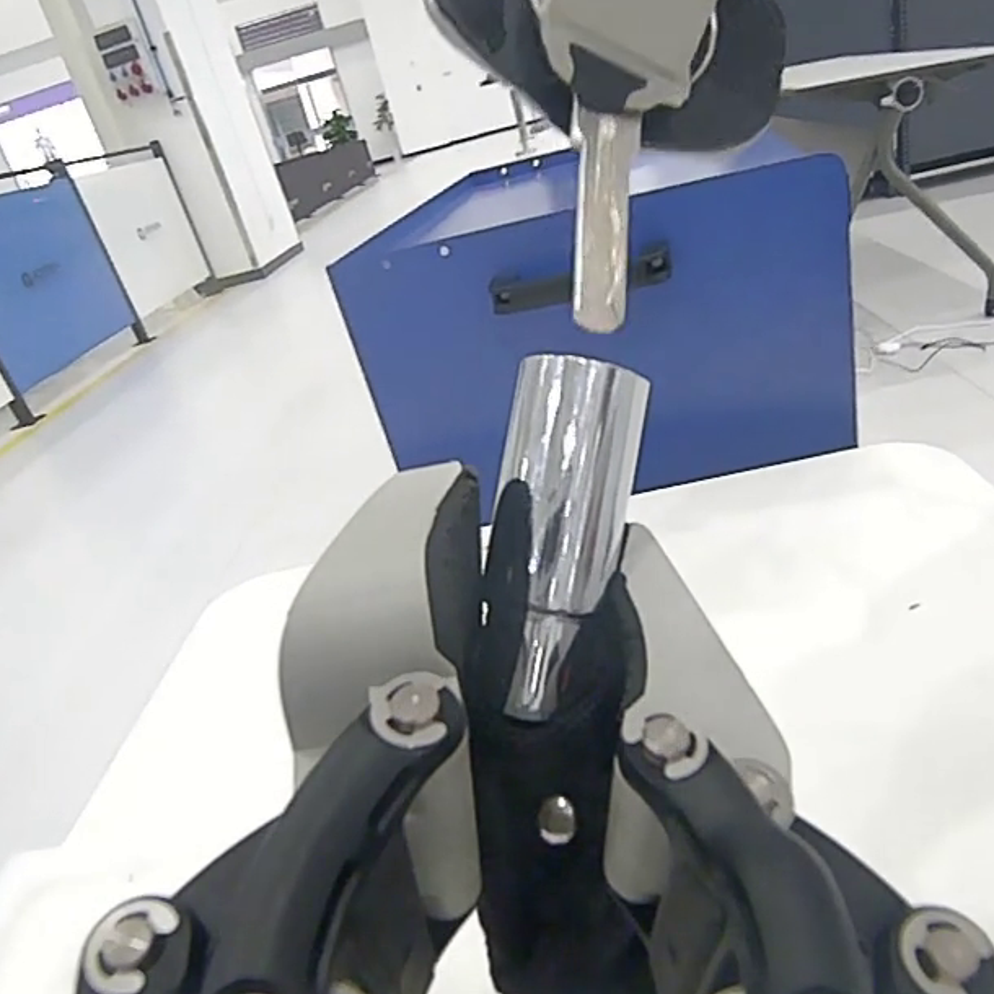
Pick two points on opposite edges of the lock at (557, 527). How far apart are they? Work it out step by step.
Real size ≈ 5.3 cm
Edges: (523, 716), (589, 357)
Apparent size = √((589 − 523)² + (716 − 357)²) = 365 px
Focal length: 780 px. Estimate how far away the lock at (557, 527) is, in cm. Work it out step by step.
Distance = focal length × real size / apparent size = 780 × 5.3 / 365 = 11.3 cm
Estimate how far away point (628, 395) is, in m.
0.118
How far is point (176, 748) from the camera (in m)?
0.485
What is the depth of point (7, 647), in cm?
197.7
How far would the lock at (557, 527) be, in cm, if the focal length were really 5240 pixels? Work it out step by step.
Distance = focal length × real size / apparent size = 5240 × 5.3 / 365 = 76.1 cm
